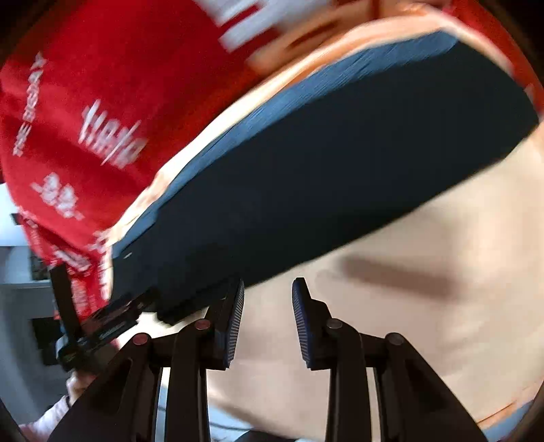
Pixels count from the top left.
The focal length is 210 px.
Operator: In this picture, how far from the camera is the surface at (154, 183)?
Robot: Around 375 millimetres
Operator: How far apart are the surface at (388, 299) and the surface at (333, 132) in real space, point to point?
Robot: Around 142 millimetres
Operator: How far off is the surface at (284, 306) from whoever took this picture?
Robot: Around 176 millimetres
